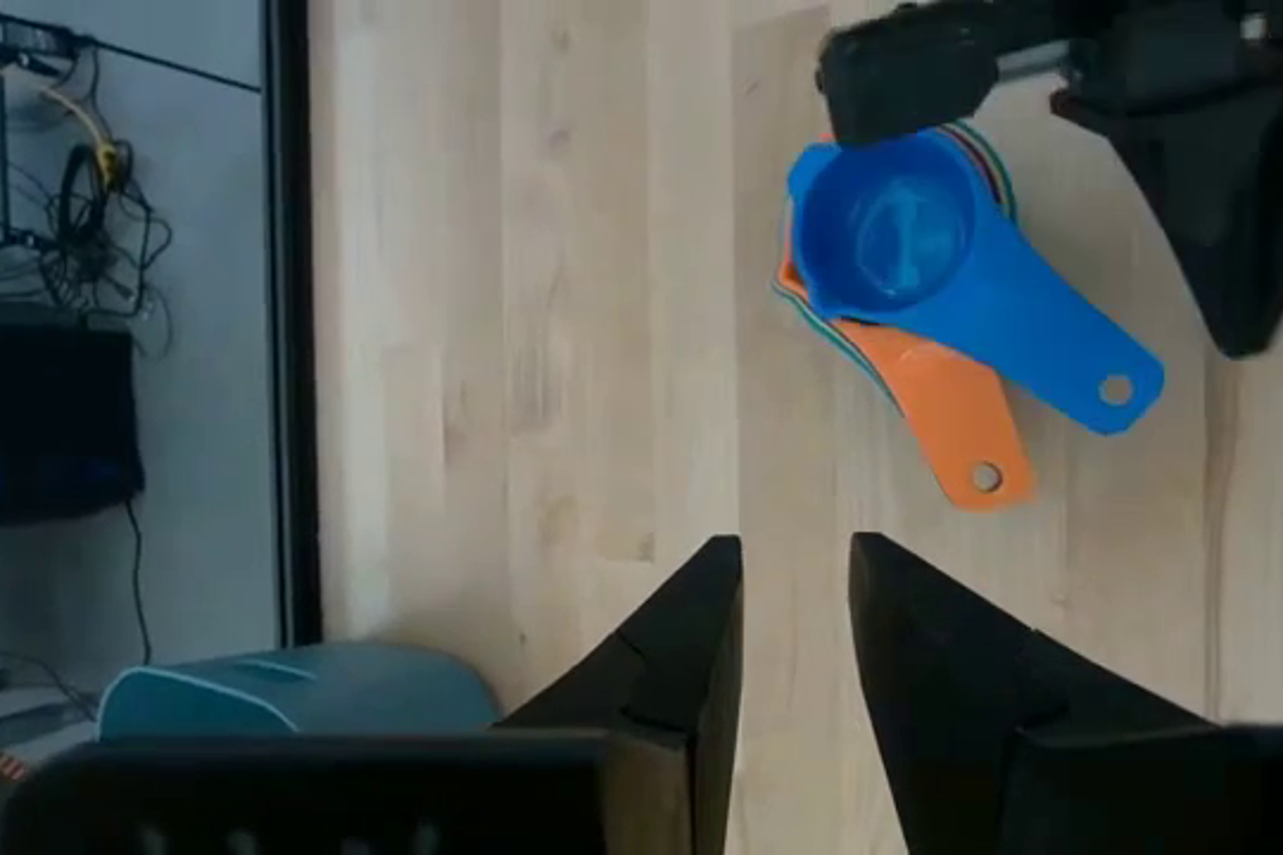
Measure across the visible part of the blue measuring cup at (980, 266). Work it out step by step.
Physical size ≈ 11.5 cm
Opposite edges: (790, 187), (1112, 321)
Size in pixels = √((1112 − 790)² + (321 − 187)²) = 349 px
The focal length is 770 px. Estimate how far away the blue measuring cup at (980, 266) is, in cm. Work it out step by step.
Distance = focal length × physical size / size in pixels = 770 × 11.5 / 349 = 25.4 cm
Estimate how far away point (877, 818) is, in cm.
33.2
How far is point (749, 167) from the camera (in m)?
0.351
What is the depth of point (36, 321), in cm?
199.0
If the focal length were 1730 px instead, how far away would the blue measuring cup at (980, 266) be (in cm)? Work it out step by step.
Distance = focal length × physical size / size in pixels = 1730 × 11.5 / 349 = 57.0 cm
